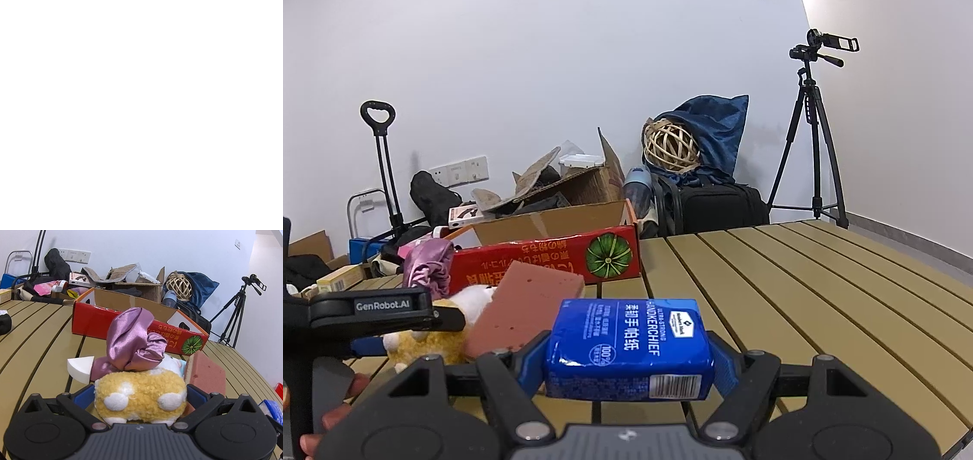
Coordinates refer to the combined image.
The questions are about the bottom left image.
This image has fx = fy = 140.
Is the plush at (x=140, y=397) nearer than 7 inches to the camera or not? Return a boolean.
True
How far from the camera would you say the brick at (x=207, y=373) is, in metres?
0.184 metres
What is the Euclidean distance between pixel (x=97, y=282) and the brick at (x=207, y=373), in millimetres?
538 millimetres
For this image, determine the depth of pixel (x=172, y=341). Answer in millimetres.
326 millimetres
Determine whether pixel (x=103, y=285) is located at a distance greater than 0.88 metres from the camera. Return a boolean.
False
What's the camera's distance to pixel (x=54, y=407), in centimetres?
7.7 centimetres
